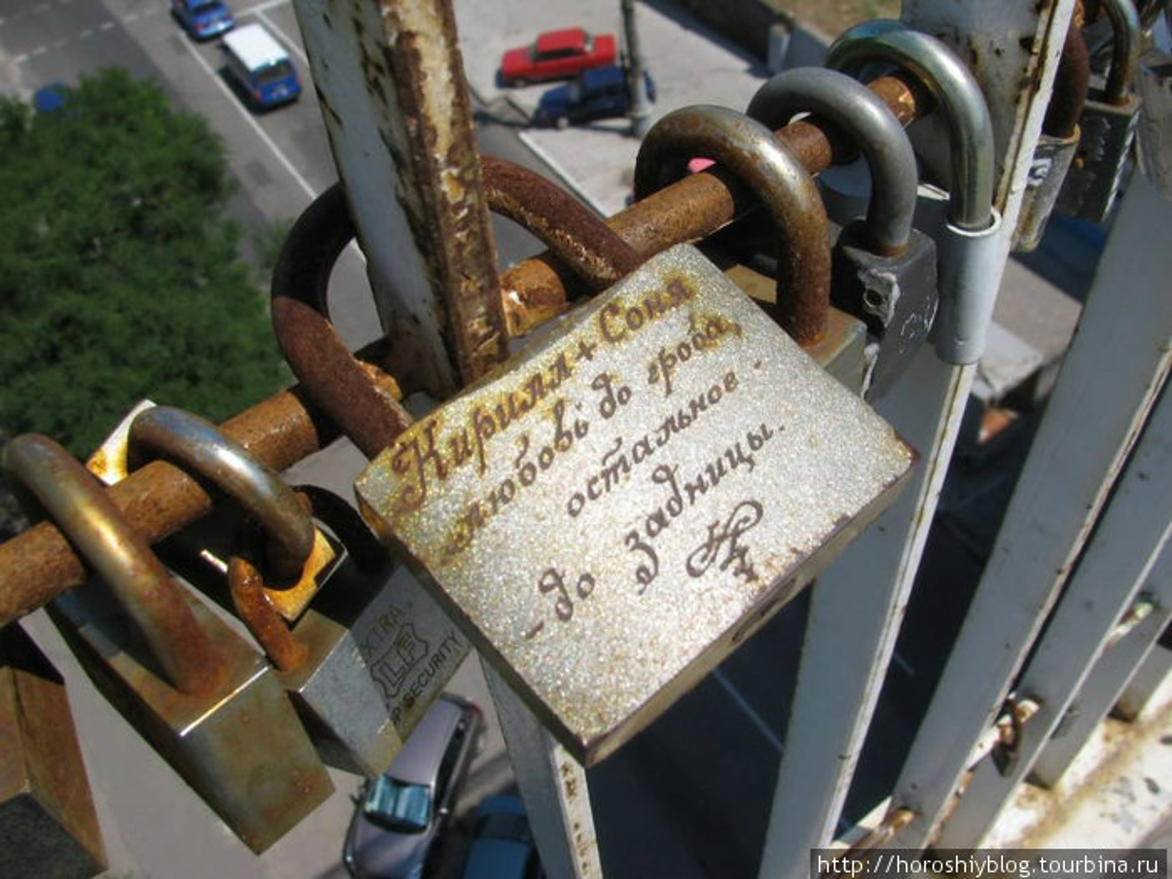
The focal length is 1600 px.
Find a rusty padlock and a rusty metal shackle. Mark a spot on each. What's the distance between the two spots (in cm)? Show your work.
Rusty padlock: at (637, 486), depth ~ 22.2 cm
Rusty metal shackle: at (322, 337), depth ~ 21.9 cm
Offset across the image ~ 4.8 cm
Depth offset = 22.2 - 21.9 = 0.3 cm
Straight-line distance = sqrt(offset across the image**2 + depth offset**2) = sqrt(4.8**2 + 0.3**2) = 4.8 cm
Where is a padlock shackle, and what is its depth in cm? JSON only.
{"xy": [771, 186], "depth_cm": 23.3}
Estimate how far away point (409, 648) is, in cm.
24.0
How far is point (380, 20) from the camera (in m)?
0.187
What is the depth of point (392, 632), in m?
0.237
